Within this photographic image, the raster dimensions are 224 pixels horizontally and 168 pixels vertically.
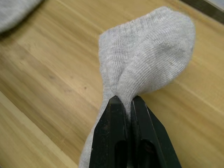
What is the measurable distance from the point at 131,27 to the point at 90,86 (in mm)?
84

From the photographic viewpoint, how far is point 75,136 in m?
0.154

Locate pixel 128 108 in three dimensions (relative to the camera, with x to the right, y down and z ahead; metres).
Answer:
(0.009, 0.015, 0.080)

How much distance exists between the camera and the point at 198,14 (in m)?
0.182

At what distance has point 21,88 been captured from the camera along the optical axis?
0.559ft

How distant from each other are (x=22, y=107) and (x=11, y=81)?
38 millimetres

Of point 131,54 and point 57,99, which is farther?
point 57,99

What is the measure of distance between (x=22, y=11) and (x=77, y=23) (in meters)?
0.076

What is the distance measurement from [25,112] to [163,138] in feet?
0.540

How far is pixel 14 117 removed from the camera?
163 mm

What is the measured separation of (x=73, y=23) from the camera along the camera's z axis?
0.190 metres

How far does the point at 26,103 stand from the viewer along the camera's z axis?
0.543 feet

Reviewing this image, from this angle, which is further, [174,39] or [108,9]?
[108,9]

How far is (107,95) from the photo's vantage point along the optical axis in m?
0.102

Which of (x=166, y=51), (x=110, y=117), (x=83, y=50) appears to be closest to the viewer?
(x=110, y=117)

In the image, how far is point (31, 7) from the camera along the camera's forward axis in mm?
187

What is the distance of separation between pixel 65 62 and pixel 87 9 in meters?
0.084

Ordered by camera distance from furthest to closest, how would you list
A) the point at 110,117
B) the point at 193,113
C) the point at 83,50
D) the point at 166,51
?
1. the point at 83,50
2. the point at 193,113
3. the point at 166,51
4. the point at 110,117

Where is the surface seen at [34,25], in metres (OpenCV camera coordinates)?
(-0.112, -0.082, 0.191)

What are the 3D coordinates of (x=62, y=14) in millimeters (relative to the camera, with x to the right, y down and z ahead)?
(-73, -100, 194)

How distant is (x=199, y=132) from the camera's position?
0.488 ft

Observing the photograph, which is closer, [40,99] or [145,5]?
[40,99]

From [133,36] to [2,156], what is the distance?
0.192 metres
